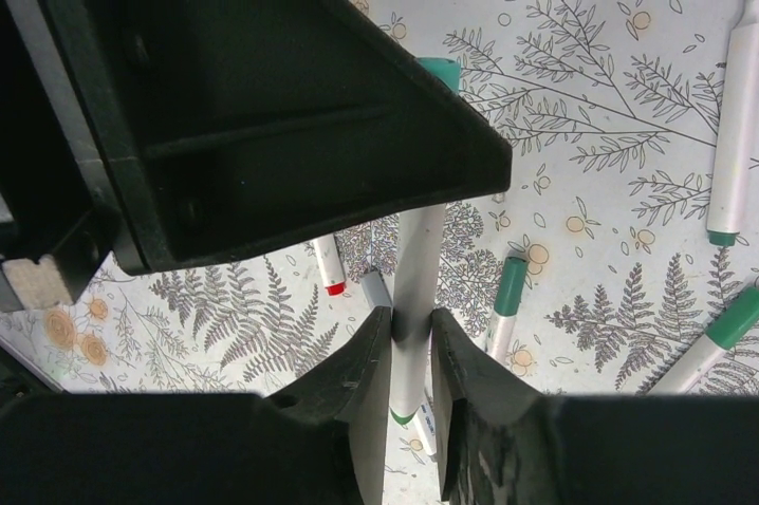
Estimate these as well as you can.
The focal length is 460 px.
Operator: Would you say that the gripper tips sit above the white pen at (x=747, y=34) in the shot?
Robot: no
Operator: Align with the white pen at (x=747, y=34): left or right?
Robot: right
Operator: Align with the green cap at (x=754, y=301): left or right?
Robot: right
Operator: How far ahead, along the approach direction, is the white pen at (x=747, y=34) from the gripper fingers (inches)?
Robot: 4.3
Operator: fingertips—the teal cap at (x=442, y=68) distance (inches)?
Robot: 3.0
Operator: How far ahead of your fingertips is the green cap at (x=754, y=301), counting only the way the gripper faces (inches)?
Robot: 1.4
